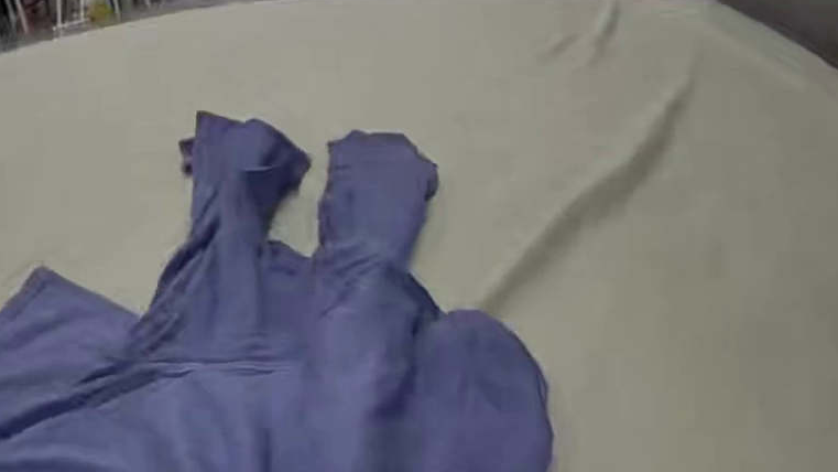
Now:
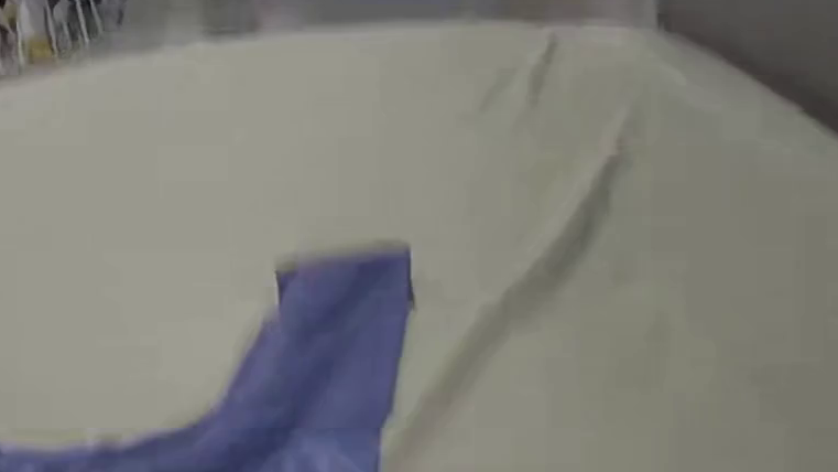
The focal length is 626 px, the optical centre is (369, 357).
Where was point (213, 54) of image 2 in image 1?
[272, 13]
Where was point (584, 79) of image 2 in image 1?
[643, 45]
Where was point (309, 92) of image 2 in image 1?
[383, 45]
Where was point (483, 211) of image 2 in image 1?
[550, 148]
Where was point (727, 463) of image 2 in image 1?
[768, 361]
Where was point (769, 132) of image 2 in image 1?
[817, 101]
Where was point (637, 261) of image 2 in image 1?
[689, 196]
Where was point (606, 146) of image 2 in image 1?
[663, 101]
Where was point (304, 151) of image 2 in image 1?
[381, 94]
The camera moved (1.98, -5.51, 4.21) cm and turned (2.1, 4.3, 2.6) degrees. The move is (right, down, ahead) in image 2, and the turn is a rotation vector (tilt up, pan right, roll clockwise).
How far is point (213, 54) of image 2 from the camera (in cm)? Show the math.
Same point in image 1: (272, 13)
Lens distortion: too large to triangulate
Depth ≈ 106.8 cm
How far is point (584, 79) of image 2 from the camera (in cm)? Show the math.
Same point in image 1: (643, 45)
Lens distortion: too large to triangulate
Depth ≈ 81.7 cm
